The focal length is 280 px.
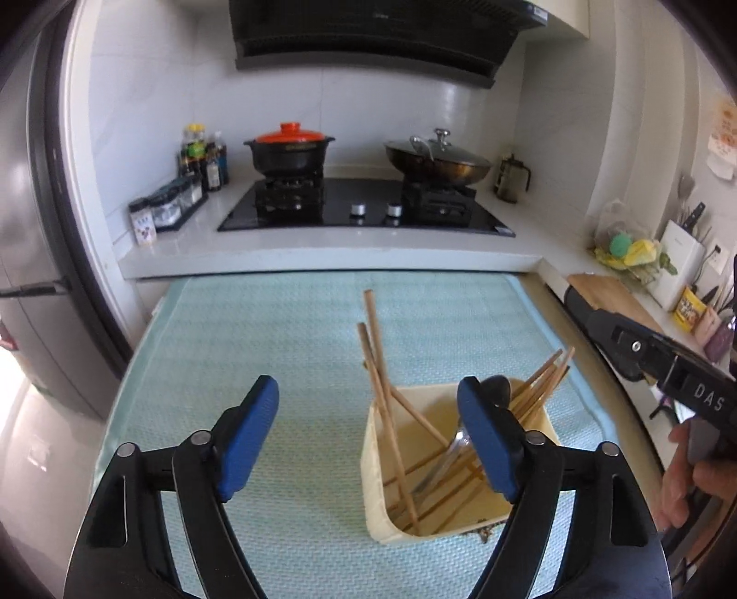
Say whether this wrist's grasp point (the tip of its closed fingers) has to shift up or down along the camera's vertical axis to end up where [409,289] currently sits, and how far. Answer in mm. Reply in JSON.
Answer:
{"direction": "up", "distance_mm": 65}

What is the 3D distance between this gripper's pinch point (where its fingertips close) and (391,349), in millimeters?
300

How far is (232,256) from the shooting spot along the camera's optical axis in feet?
1.69

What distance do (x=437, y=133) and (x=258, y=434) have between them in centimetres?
83.8

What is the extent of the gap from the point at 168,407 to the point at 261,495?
0.18 m

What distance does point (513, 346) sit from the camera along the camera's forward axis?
17.63 inches

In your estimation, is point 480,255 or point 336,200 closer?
point 480,255

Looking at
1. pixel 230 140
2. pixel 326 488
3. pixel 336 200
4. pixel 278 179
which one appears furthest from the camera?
pixel 230 140

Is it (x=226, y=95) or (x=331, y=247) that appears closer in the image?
(x=331, y=247)

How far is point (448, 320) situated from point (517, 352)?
13.7cm

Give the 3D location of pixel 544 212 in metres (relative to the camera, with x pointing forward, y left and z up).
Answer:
(0.829, -0.631, 0.328)

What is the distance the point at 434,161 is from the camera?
615 mm

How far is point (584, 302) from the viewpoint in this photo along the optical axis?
46.5 cm

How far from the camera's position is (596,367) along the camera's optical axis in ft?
1.34

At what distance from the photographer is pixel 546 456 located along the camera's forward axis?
0.06 m

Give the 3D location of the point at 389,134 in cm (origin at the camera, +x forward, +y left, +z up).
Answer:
(90.2, -8.5, 62.1)

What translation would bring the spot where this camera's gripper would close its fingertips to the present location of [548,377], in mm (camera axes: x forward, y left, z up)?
(89, -169, -32)

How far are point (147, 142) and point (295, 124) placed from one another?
0.43m

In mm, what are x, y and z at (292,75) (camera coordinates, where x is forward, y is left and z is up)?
(713, 251, 784)

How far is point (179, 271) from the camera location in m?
0.51

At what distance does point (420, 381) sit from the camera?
1.261 ft

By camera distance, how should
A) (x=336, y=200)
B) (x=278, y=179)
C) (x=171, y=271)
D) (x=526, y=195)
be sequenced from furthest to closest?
(x=526, y=195)
(x=336, y=200)
(x=278, y=179)
(x=171, y=271)

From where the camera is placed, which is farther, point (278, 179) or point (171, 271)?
point (278, 179)

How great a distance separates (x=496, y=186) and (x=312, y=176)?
0.75 metres

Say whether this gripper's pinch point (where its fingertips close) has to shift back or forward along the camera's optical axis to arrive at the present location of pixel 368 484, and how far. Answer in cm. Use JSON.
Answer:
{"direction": "forward", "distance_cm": 8.5}

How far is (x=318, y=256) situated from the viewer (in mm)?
544

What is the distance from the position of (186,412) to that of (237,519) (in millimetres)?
161
